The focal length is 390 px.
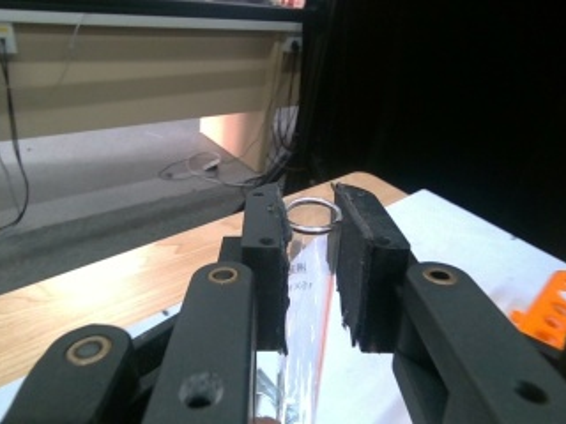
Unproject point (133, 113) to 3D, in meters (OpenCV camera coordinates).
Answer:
(-0.559, -0.366, 1.409)

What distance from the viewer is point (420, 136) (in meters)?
1.211

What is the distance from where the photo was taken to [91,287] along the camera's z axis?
0.326 m

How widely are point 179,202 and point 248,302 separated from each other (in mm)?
1626

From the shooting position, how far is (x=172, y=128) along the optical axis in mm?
2264

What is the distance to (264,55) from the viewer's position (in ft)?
5.305

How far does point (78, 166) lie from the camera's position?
1745 mm

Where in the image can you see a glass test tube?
(310, 265)

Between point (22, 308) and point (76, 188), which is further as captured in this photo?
point (76, 188)

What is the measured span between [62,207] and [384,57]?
131.3 cm

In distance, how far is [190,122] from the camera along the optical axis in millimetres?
2354

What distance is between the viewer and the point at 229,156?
2.057 m

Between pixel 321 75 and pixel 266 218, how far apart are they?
129.3 cm

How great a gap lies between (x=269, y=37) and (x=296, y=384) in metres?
1.674

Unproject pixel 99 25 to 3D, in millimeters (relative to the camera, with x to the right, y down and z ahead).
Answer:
(-578, -589, 1181)

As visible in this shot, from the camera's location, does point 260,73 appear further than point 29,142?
No

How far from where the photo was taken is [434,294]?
69mm

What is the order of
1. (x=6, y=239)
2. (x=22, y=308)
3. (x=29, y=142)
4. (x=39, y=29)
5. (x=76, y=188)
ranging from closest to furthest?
(x=22, y=308)
(x=39, y=29)
(x=6, y=239)
(x=76, y=188)
(x=29, y=142)
